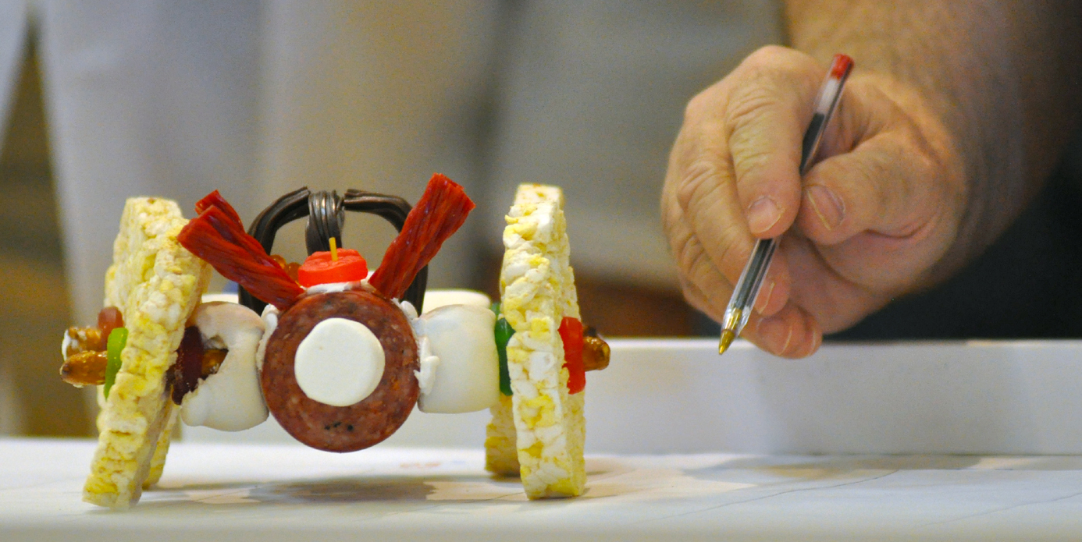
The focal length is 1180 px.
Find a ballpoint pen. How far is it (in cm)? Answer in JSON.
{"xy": [771, 245], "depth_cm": 42.4}
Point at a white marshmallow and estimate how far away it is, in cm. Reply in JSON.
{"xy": [234, 372], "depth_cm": 33.5}
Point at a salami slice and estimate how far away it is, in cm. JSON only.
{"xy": [354, 416], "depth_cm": 32.7}
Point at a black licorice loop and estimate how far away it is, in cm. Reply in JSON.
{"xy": [330, 228], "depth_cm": 36.6}
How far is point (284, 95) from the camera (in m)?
0.57
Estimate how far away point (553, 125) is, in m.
0.55
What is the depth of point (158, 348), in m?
0.32
